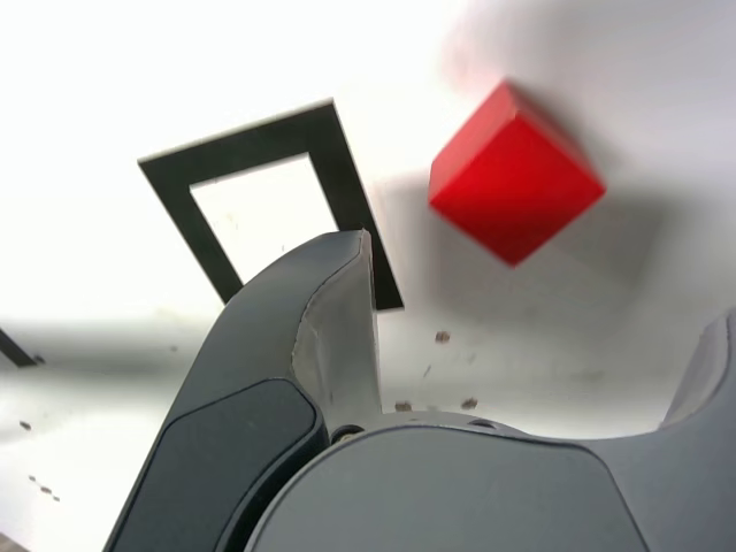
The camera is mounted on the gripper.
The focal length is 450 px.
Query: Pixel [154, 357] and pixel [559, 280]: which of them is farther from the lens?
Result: pixel [154, 357]
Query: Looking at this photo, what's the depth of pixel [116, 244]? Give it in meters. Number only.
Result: 0.234
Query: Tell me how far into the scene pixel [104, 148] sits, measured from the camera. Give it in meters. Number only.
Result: 0.202
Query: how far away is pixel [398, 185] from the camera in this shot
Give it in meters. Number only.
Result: 0.191
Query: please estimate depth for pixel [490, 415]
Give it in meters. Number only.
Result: 0.269
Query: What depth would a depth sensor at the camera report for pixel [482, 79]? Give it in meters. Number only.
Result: 0.161
